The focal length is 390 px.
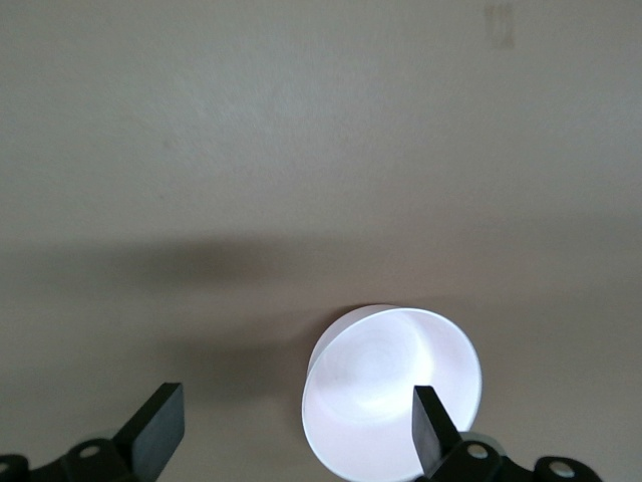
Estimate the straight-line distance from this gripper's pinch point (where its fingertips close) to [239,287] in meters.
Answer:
0.11

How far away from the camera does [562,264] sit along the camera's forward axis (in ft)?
0.99

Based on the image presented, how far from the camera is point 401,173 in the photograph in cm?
26.5

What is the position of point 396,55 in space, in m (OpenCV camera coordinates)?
(0.047, -0.124, 0.252)

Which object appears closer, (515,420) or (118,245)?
(118,245)

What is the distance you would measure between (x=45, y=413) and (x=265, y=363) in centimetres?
13.8

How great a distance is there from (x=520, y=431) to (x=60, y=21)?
0.43m

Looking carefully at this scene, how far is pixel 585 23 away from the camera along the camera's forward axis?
0.28 meters

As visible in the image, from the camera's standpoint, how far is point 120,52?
219 mm

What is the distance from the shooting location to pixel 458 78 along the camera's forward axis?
0.26 m

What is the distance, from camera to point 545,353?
313 millimetres

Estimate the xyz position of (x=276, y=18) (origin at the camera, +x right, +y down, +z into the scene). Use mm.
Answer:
(-29, -137, 234)

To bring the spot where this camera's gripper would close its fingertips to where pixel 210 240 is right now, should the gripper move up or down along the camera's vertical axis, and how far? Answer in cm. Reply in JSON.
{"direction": "up", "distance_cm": 6.5}

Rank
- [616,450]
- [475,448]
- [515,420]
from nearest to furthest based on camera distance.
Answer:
[475,448]
[515,420]
[616,450]

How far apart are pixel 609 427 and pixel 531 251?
185 mm

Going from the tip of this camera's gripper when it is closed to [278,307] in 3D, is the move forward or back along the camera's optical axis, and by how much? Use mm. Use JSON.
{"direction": "forward", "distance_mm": 96}

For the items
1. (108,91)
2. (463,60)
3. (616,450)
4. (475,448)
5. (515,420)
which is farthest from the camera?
(616,450)

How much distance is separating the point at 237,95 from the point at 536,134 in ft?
0.70

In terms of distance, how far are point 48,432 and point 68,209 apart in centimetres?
14.1

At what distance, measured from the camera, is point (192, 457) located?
26.4 cm

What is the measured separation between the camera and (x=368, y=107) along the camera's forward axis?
25.3 cm

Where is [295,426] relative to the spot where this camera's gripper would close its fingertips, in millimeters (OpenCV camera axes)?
(-10, 67, 113)

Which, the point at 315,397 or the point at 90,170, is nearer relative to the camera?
the point at 90,170

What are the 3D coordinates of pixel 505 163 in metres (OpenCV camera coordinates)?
(0.131, -0.059, 0.280)

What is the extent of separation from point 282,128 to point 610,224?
26.9 centimetres

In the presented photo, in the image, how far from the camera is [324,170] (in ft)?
0.83

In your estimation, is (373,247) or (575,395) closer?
(373,247)
